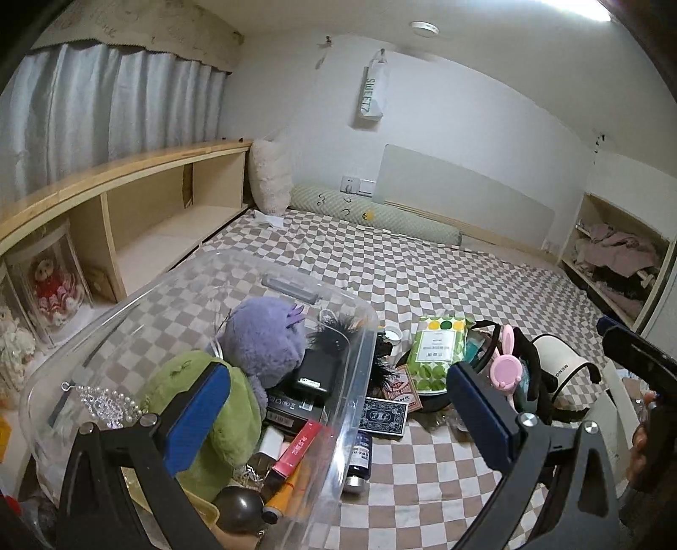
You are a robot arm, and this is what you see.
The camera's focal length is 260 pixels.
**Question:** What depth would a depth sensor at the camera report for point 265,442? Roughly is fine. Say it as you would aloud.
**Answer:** two hundred seventy-five millimetres

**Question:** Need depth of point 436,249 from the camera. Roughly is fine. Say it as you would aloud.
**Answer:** one thousand one hundred fifteen millimetres

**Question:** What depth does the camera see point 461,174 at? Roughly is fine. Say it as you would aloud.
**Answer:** one thousand one hundred thirty-seven millimetres

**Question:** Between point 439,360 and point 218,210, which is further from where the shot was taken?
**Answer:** point 218,210

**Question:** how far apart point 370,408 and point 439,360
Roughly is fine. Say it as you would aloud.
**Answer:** one hundred fifty-two millimetres

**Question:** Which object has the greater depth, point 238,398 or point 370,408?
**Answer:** point 370,408

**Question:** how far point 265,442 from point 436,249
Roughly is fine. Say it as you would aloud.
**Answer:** one thousand sixty-six millimetres

